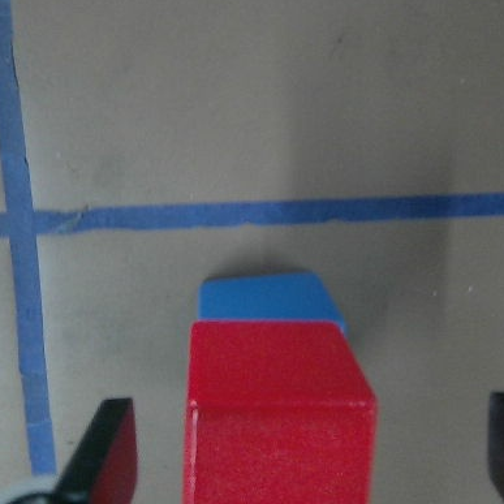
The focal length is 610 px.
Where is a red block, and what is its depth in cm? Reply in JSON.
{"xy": [281, 400], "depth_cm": 15.0}
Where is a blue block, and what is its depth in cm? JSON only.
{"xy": [281, 296], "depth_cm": 22.3}
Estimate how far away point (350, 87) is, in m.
0.232
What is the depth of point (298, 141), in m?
0.235
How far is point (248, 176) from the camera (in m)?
0.235
